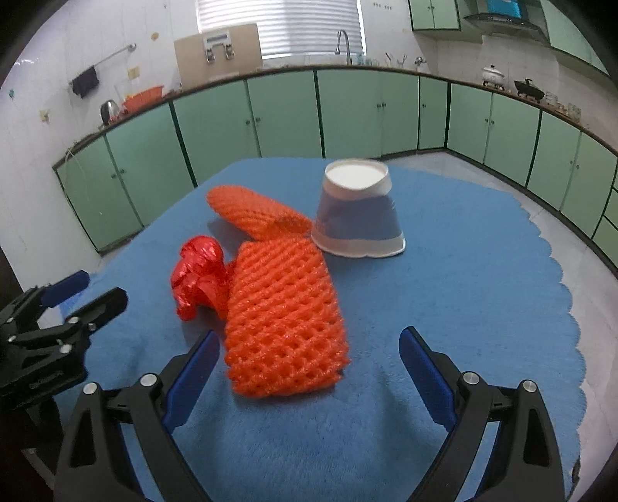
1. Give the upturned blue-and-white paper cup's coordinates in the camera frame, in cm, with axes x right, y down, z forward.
(3.5, -3.7, 16.8)
